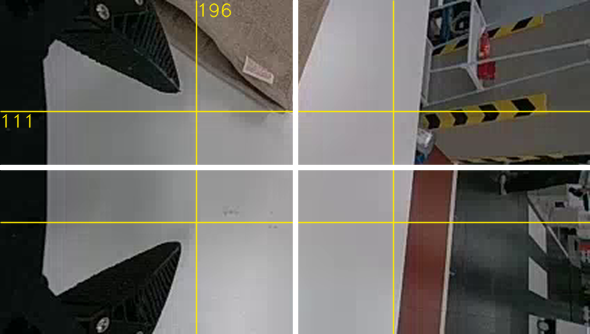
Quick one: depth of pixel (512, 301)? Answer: 4.13 m
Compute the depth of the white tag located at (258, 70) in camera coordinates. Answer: 0.25 m
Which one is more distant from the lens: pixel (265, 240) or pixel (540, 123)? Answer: Pixel (540, 123)
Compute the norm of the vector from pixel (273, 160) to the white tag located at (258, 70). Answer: 0.09 m
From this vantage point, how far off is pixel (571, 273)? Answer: 8.11 m
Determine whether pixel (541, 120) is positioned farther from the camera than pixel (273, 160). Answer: Yes
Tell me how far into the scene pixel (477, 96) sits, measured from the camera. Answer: 2.08 m
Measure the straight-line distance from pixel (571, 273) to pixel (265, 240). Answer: 11.13 m
